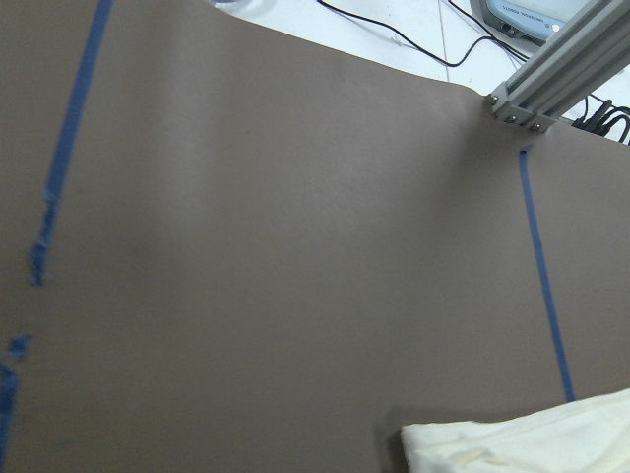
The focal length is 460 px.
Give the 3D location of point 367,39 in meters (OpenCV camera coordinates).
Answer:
(0.070, -0.266, 0.611)

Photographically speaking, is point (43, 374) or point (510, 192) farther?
point (510, 192)

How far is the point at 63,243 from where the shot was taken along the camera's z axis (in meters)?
0.279

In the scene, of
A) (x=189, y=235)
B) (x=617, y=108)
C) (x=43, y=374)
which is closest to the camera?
(x=43, y=374)

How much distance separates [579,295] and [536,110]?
18.3cm

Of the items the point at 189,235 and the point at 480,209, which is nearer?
the point at 189,235

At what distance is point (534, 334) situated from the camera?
0.381m

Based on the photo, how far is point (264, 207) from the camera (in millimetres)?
338

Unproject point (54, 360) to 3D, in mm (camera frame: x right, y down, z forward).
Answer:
(-145, 67, 254)

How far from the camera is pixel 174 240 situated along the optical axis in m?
0.305

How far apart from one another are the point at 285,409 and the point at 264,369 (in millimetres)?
28

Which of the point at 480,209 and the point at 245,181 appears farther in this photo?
the point at 480,209

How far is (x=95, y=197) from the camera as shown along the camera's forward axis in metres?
0.297

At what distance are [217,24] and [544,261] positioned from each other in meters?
0.358

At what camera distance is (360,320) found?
1.083 feet

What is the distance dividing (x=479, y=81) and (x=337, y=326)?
1.636 ft

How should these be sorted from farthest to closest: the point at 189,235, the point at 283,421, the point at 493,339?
the point at 493,339 → the point at 189,235 → the point at 283,421

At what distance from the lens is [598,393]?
38.0cm

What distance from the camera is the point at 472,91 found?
47.4 cm

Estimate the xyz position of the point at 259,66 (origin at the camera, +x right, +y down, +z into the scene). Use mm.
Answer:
(-47, -146, 388)

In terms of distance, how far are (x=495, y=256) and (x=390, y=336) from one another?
13.4 cm

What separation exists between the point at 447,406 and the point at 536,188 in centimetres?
24.6

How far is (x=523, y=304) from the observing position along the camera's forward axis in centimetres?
38.9
